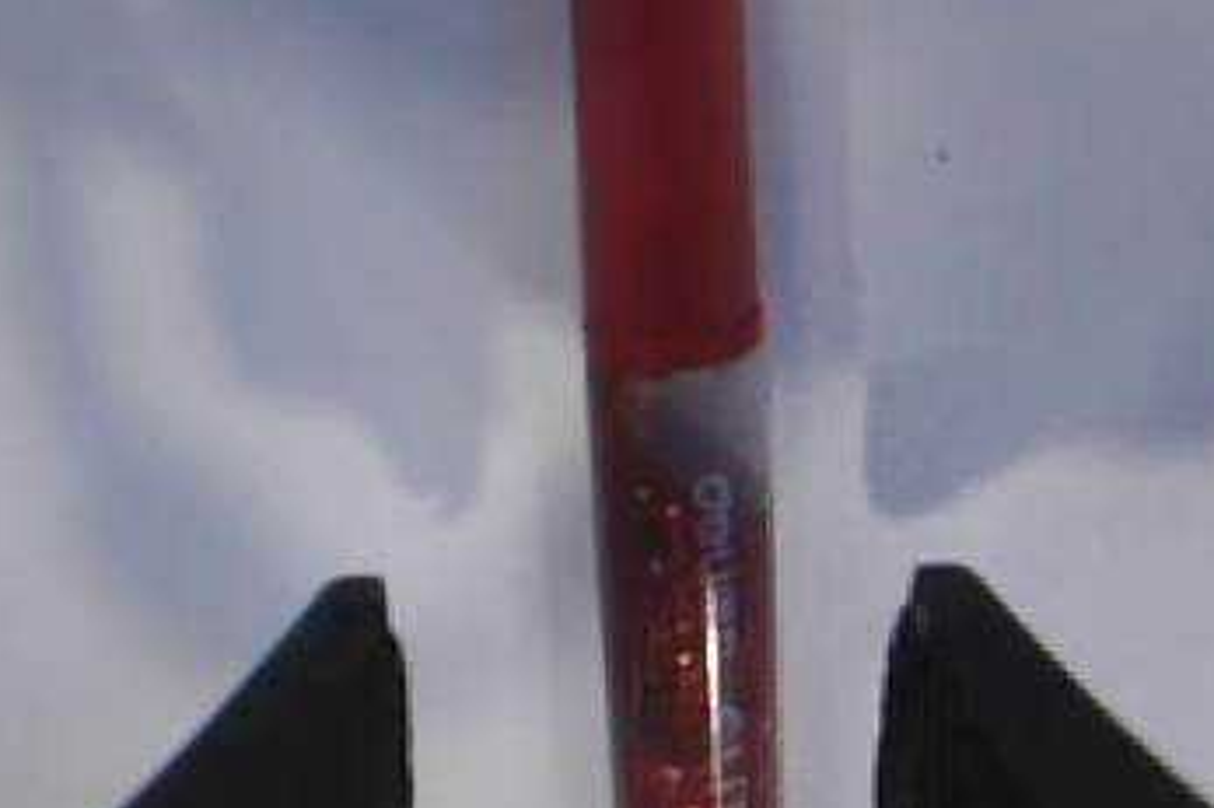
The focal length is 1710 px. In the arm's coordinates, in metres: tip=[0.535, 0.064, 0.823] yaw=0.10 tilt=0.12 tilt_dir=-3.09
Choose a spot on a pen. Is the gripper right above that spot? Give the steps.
Pen: at (676, 540)
Spot straight below the gripper: (652, 517)
Offset right in the image ≈ 0.002 m
Offset up in the image ≈ -0.001 m
Image right, in the arm's axes = (cos(yaw), sin(yaw)) = (cos(0.10), sin(0.10)) = (0.995, 0.100)
Image up, in the arm's axes = (-sin(yaw), cos(yaw)) = (-0.100, 0.995)
Move = offset right * image right + offset up * image up = 0.002 * (0.995, 0.100) + (-0.001) * (-0.100, 0.995) = (0.002, -0.001) m
Target = tip + move = (0.535, 0.064) + (0.002, -0.001) = (0.537, 0.063) m
Length of the move = sqrt(0.002^2 + (-0.001)^2) = 0.002 m
Lined up (within 0.02 m)? 0.002 < 0.02, so yes
